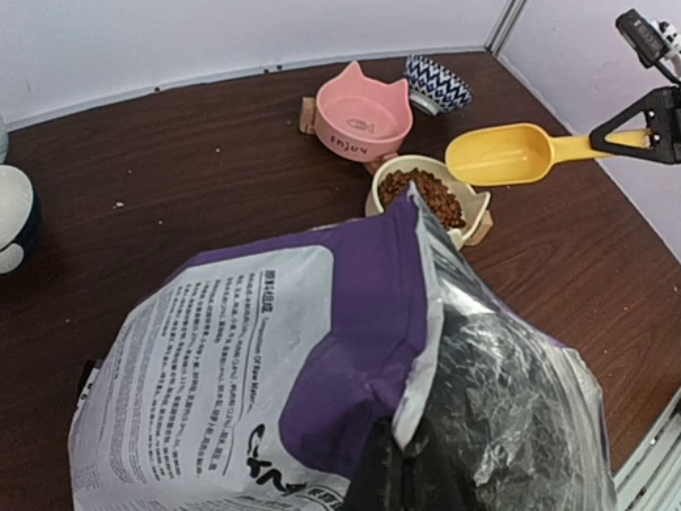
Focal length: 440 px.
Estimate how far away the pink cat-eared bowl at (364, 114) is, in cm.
57.0
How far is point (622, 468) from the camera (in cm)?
39.8
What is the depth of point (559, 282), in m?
0.542
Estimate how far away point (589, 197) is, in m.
0.679
